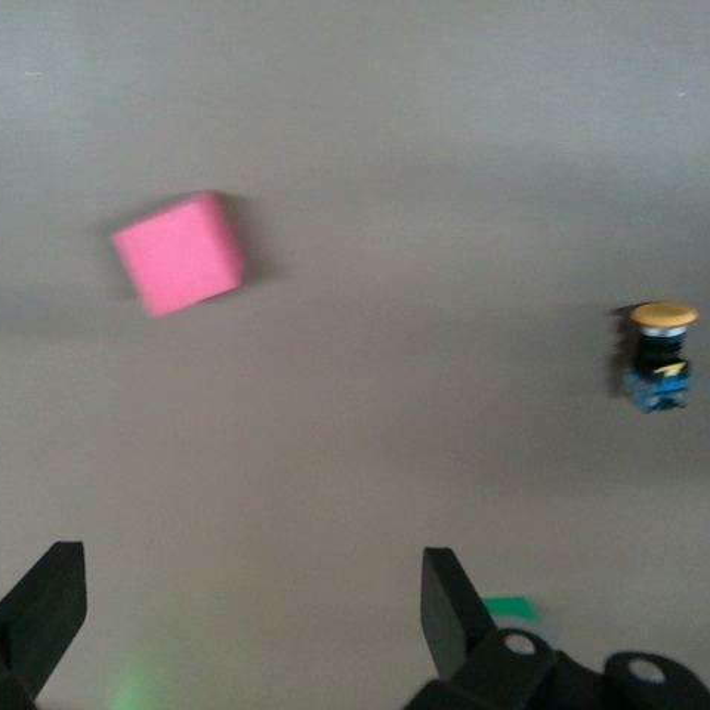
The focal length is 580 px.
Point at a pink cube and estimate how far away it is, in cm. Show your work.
Position in the image: (179, 253)
Edges: (162, 211), (199, 301)
Span in the image = √((199 − 162)² + (301 − 211)²) = 97 px
Real span ≈ 6.1 cm
Depth = focal length × real span ÷ span in the image = 580 × 6.1 ÷ 97 = 36.5 cm
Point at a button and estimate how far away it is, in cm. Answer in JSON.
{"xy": [660, 355], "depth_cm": 42.3}
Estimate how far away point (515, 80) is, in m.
0.377
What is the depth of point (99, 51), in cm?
37.0
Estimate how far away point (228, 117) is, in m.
0.385
